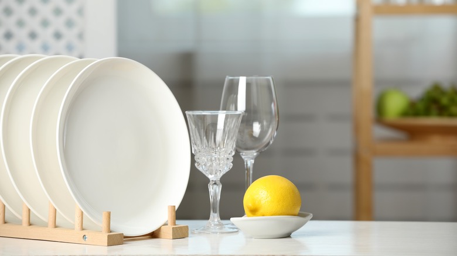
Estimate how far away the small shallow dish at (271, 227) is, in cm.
150.4
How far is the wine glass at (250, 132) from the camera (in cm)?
164.6
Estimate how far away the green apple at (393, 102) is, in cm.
339.0
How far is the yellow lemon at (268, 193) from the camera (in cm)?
151.5
